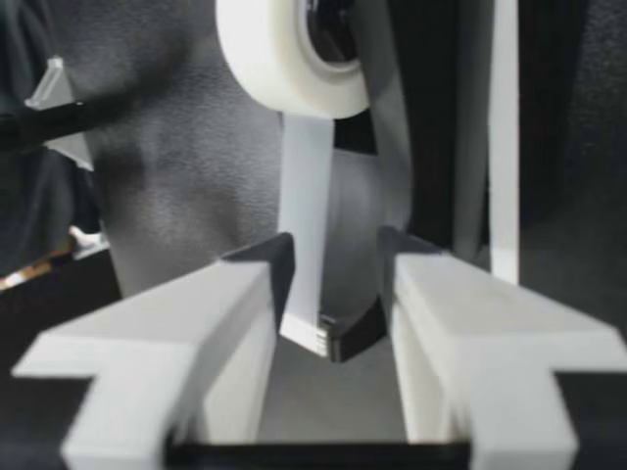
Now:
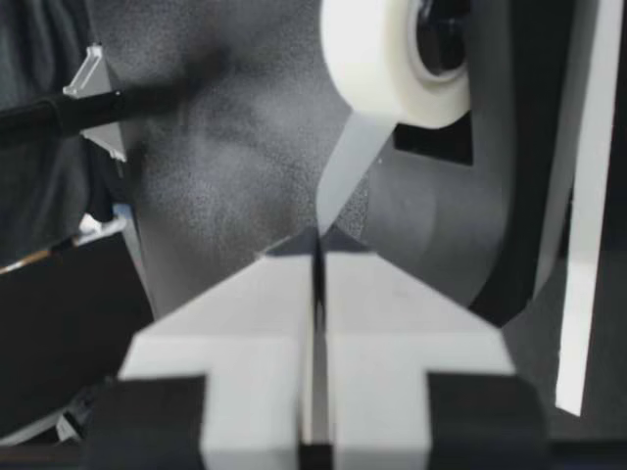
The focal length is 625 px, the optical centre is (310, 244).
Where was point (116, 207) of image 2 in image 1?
[100, 217]
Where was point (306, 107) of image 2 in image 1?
[247, 107]
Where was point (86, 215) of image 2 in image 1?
[73, 228]
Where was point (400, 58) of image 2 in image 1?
[291, 51]
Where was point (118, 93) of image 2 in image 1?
[79, 103]
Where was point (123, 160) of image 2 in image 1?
[91, 169]
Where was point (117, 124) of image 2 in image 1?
[81, 135]
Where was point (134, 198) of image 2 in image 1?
[101, 206]
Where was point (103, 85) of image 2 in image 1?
[65, 96]
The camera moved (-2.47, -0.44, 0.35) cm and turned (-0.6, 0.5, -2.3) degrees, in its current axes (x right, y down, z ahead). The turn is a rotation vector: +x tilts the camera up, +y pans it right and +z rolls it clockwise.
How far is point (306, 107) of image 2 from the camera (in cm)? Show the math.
In image 1: (247, 107)
Lens distortion: small
Corrected for the turn = (247, 107) rotated by (0.6, -0.5, 2.3) degrees = (247, 97)
Shift in x = 247 − 306 = -59 px
Pixels from centre = 247 − 310 = -63 px
Depth = (focal length × move right − pixels from centre × move ahead) ÷ shift = (625 × (-2.47) − (-63) × 0.35) ÷ (-59) = (-1543.75 − (-22.05)) ÷ (-59) = -1521.7 ÷ (-59) = 25.8 cm
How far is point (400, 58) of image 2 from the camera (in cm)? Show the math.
In image 1: (291, 51)
Lens distortion: small
Corrected for the turn = (291, 51) rotated by (0.6, -0.5, 2.3) degrees = (293, 43)
Shift in x = 293 − 400 = -107 px
Pixels from centre = 293 − 310 = -17 px
Depth = (focal length × move right − pixels from centre × move ahead) ÷ shift = (625 × (-2.47) − (-17) × 0.35) ÷ (-107) = (-1543.75 − (-5.95)) ÷ (-107) = -1537.8 ÷ (-107) = 14.4 cm
